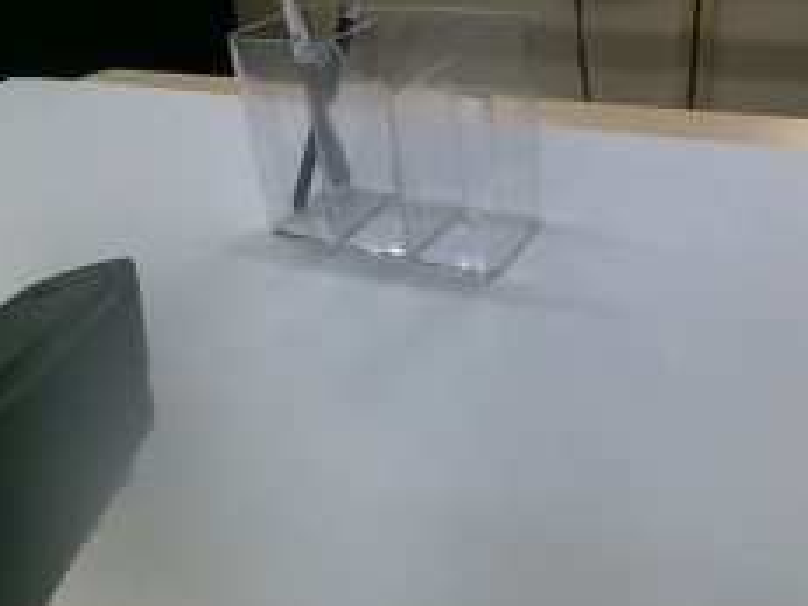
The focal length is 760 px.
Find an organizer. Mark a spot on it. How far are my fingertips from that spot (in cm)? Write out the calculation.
Where the fingertips would meet: pixel (506, 277), depth ≈ 11.2 cm
Organizer: pixel (407, 138), depth ≈ 31.3 cm
Forward = object depth - fingertip depth = 31.3 - 11.2 = 20.1 cm
Right of the fingertips ≈ -2.5 cm
Down from the fingertips ≈ -4.5 cm
Distance = √(forward² + right² + down²) = √(20.1² + (-2.5)² + (-4.5)²) = 20.7 cm
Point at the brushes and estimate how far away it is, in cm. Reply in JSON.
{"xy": [320, 85], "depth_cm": 32.2}
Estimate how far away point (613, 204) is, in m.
0.380
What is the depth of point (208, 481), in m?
0.240
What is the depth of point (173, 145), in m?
0.500
